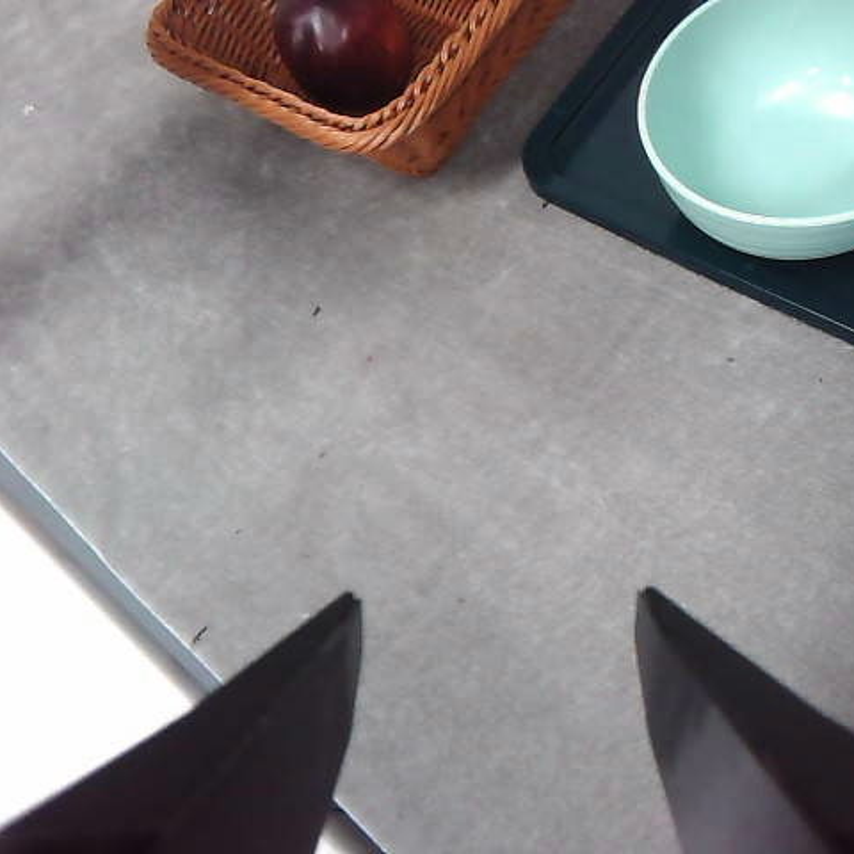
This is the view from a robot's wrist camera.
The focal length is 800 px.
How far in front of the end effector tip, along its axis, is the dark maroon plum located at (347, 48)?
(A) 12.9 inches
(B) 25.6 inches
(A) 12.9 inches
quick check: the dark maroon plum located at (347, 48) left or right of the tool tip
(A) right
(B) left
(B) left
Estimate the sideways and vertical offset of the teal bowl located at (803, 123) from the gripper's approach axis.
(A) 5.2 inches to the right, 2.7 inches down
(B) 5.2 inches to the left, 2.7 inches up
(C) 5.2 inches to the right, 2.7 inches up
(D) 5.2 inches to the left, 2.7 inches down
(C) 5.2 inches to the right, 2.7 inches up
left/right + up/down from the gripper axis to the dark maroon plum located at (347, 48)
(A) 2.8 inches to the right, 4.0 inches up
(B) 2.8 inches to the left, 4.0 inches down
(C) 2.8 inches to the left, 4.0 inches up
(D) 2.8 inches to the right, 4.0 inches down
(C) 2.8 inches to the left, 4.0 inches up
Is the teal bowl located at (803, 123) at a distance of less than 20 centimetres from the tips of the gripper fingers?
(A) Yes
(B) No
(B) No
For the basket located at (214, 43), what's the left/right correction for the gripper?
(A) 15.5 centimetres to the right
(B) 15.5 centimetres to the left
(B) 15.5 centimetres to the left
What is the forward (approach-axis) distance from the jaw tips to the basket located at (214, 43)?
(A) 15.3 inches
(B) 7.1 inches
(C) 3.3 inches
(A) 15.3 inches
